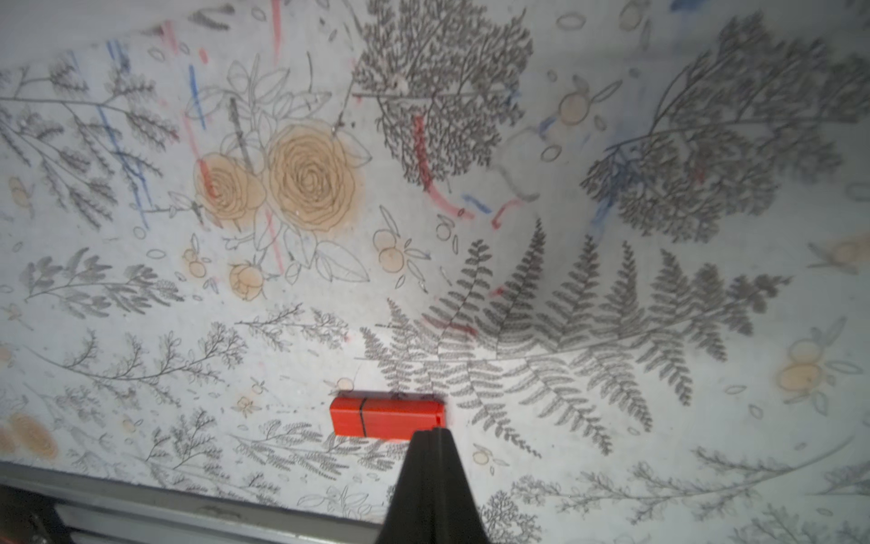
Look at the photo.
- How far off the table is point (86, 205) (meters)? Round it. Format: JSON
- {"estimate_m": 0.00}
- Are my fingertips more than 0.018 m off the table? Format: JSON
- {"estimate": true}
